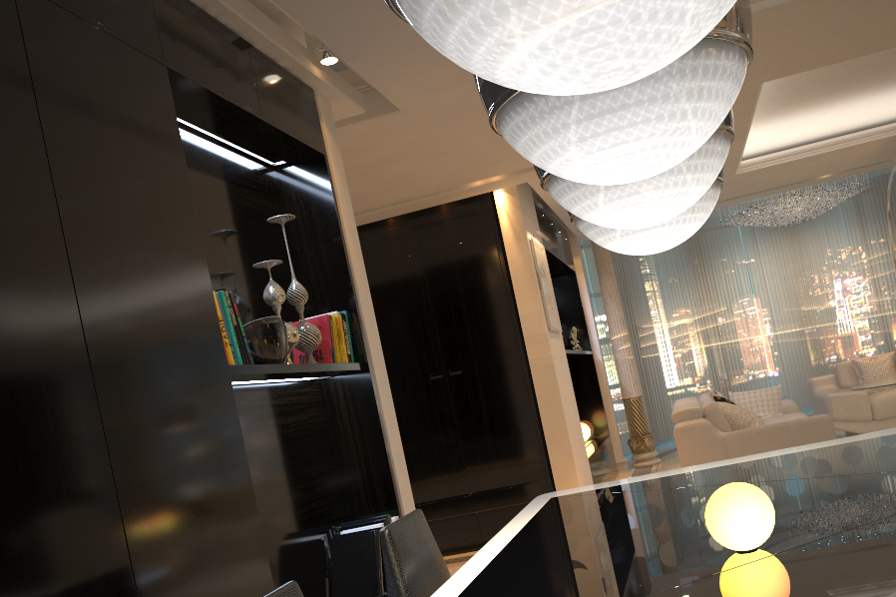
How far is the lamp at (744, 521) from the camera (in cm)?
162.9
